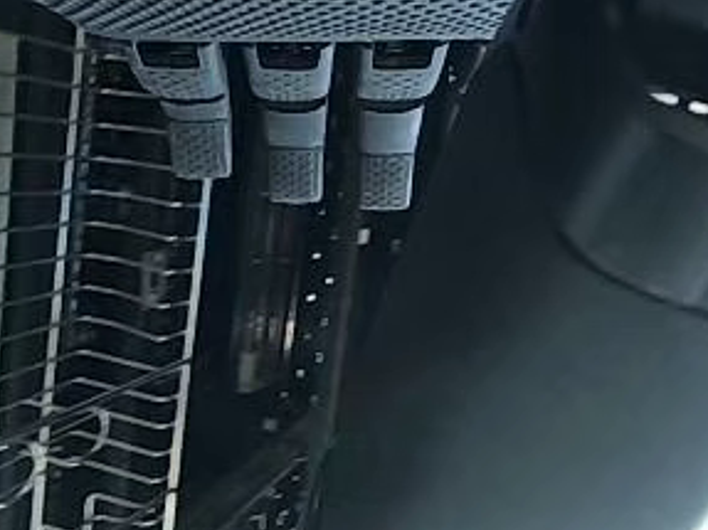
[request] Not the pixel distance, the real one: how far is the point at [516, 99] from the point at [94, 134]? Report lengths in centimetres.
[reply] ~45.7 cm
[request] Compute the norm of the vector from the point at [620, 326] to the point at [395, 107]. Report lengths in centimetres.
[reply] ~9.6 cm
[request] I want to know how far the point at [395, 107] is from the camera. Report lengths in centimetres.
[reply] ~15.1 cm
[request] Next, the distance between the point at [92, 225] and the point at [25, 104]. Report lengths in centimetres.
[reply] ~9.1 cm
